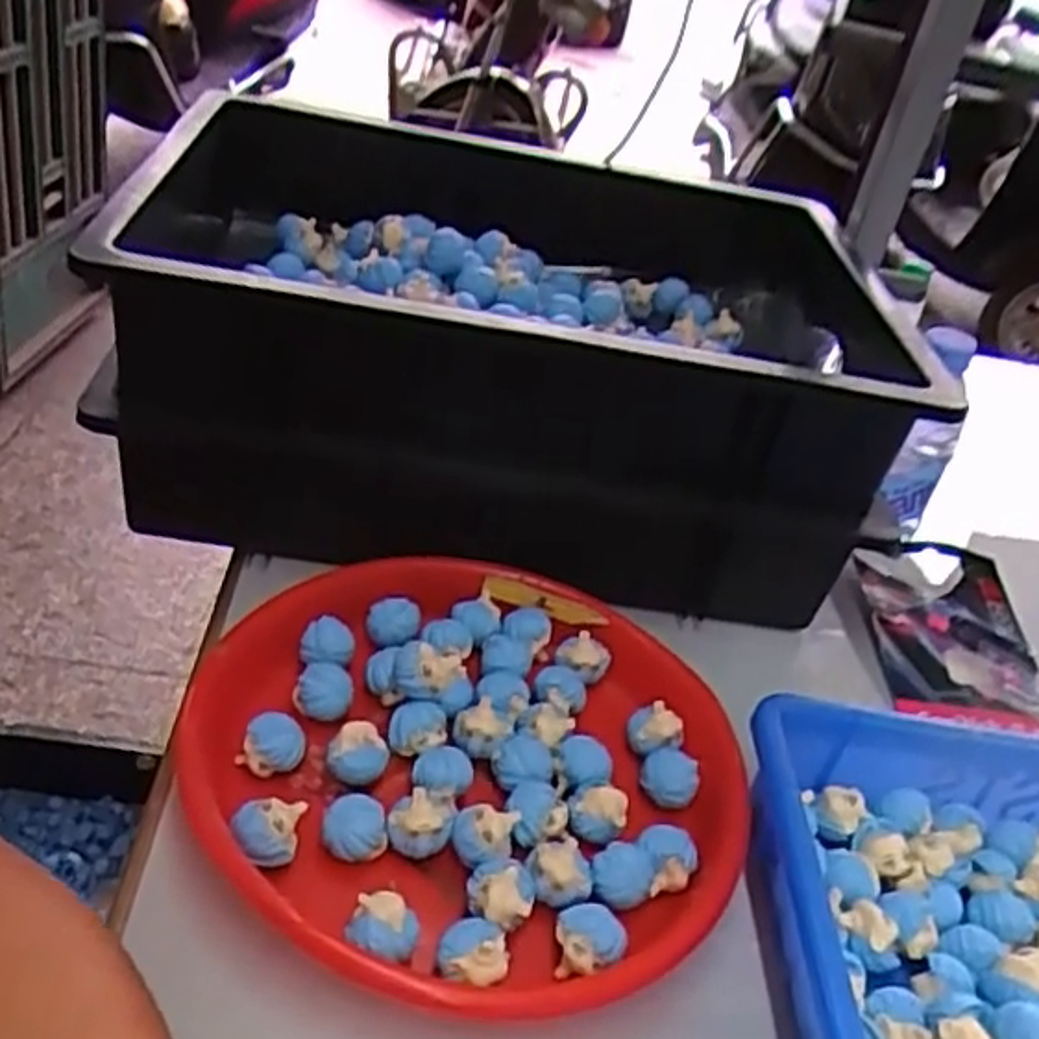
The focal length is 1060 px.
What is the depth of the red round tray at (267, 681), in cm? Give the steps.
Opposite edges: (169, 781), (748, 781)
Actual size ≈ 27.2 cm
Size in the image = 748 - 169 = 579 px
Distance = focal length × actual size / size in the image = 1060 × 27.2 / 579 = 49.8 cm
